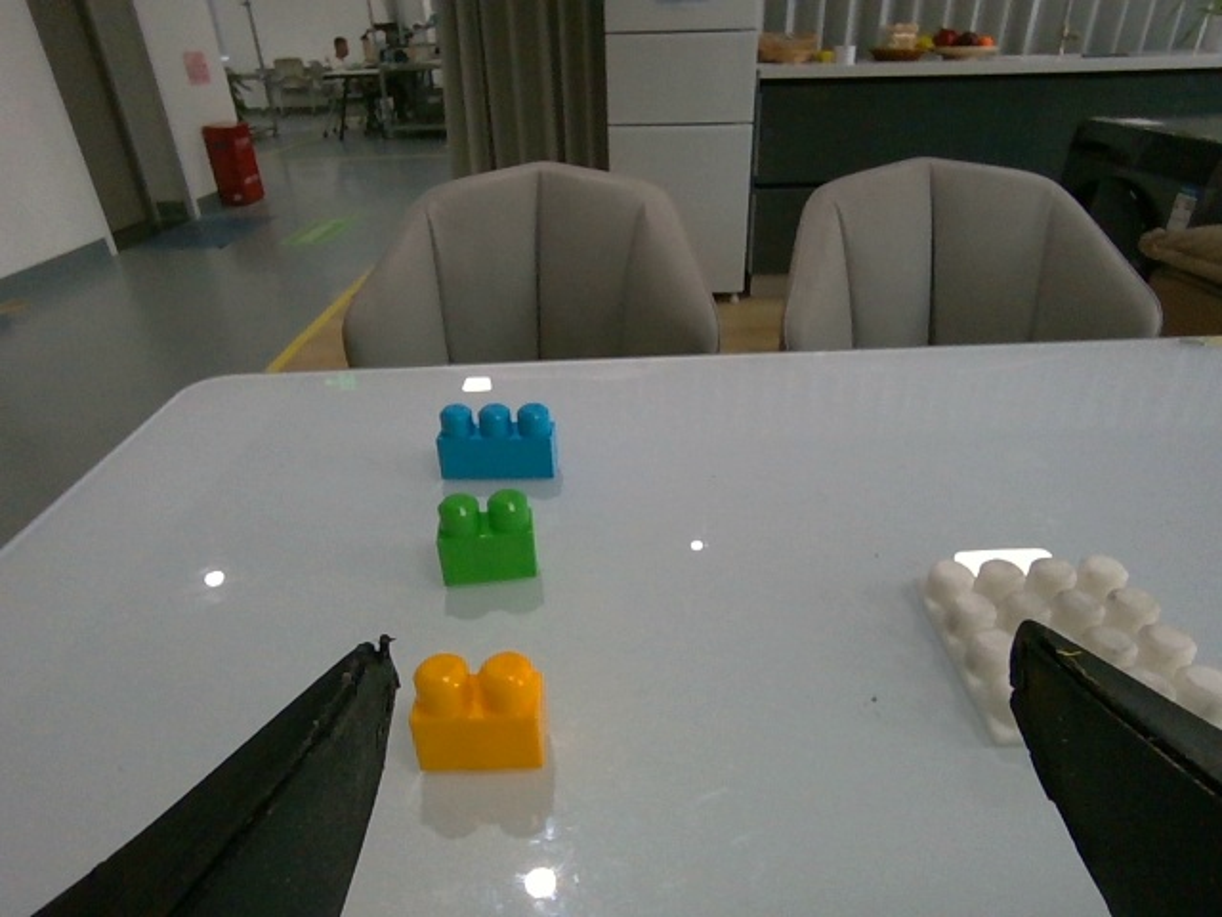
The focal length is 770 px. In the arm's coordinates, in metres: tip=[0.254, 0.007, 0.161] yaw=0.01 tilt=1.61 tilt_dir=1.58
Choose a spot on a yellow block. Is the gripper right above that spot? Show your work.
Yellow block: at (480, 713)
Going straight down, the gripper lands: below the image
Offset right in the image ~ -0.067 m
Offset up in the image ~ 0.192 m
Image right, in the arm's axes = (cos(yaw), sin(yaw)) = (cos(0.01), sin(0.01)) = (1.000, 0.010)
Image up, in the arm's axes = (-sin(yaw), cos(yaw)) = (-0.010, 1.000)
Move = offset right * image right + offset up * image up = -0.067 * (1.000, 0.010) + 0.192 * (-0.010, 1.000) = (-0.069, 0.191) m
Target = tip + move = (0.254, 0.007) + (-0.069, 0.191) = (0.185, 0.198) m
Length of the move = sqrt((-0.069)**2 + 0.191**2) = 0.203 m
Lined up (within 0.02 m)? 0.203 >= 0.02, so no
